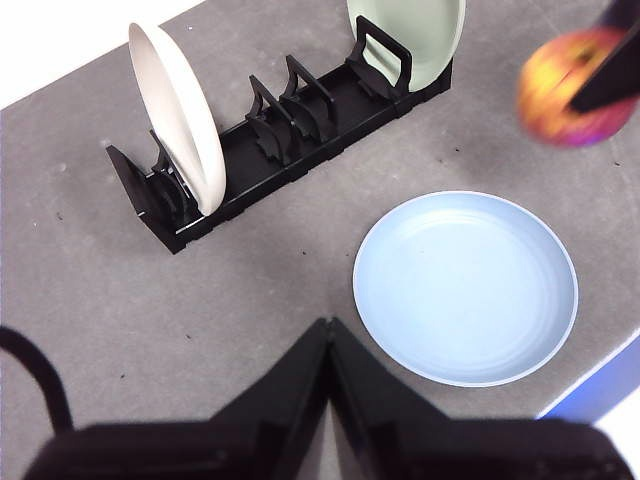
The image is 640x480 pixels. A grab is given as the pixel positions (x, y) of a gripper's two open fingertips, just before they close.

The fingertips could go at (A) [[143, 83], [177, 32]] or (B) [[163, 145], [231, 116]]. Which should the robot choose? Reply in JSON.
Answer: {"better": "A", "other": "slips"}

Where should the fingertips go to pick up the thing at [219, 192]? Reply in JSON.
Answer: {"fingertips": [[121, 61], [184, 32]]}

